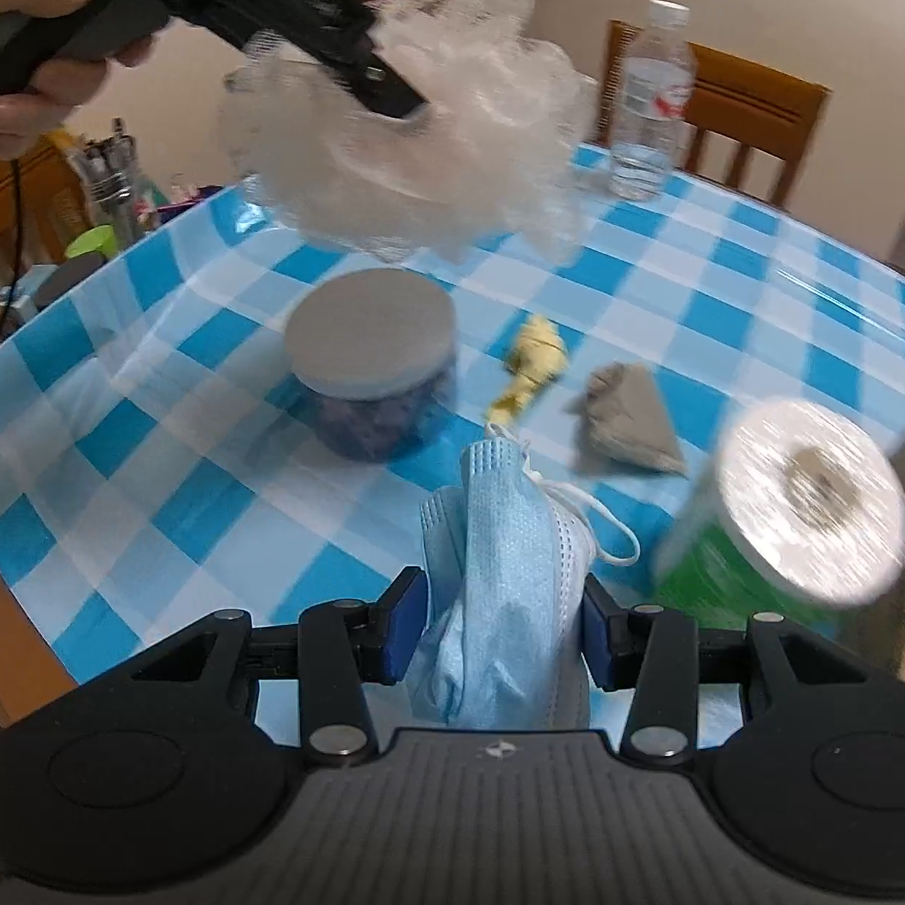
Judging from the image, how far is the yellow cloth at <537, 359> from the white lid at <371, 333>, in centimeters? 10.9 centimeters
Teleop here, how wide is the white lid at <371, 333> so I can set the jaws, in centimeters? 9.2 centimeters
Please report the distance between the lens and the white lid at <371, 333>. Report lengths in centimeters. 27.7 centimeters
